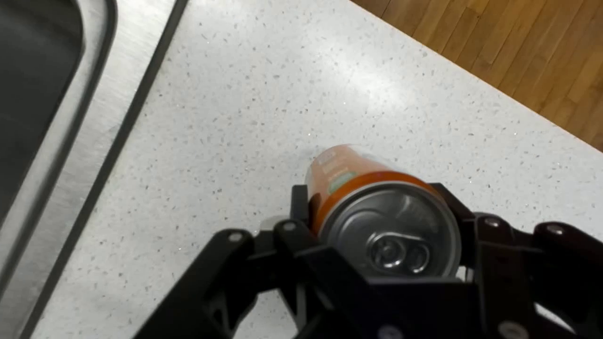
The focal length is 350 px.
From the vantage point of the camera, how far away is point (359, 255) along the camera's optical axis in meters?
0.139

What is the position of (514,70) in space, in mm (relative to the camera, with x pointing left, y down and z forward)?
(-711, -336, 1168)

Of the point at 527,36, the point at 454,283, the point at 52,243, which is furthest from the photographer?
the point at 527,36

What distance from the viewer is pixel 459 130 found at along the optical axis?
282 mm

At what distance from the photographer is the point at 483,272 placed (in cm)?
9.2

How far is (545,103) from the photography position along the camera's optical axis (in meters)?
1.197

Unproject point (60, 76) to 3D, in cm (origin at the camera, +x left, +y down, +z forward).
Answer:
(16.9, -6.5, 24.0)

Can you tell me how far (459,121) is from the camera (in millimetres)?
281

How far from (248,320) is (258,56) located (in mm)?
209

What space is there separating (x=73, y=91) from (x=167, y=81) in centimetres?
6.3

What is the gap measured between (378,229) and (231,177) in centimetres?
15.4

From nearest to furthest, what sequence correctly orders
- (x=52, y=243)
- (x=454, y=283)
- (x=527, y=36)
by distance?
(x=454, y=283) < (x=52, y=243) < (x=527, y=36)

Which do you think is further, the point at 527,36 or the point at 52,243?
the point at 527,36

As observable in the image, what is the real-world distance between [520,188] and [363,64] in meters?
0.171

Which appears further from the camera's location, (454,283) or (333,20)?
(333,20)

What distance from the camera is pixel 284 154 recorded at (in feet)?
0.878

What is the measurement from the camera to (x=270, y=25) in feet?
0.836

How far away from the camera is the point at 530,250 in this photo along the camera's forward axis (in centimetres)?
11.7

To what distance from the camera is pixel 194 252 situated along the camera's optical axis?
0.269 m

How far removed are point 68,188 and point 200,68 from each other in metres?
0.126

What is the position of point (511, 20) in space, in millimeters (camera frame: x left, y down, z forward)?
(-681, -494, 1138)

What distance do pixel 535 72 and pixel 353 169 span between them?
1.322 meters

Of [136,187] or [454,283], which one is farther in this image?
[136,187]
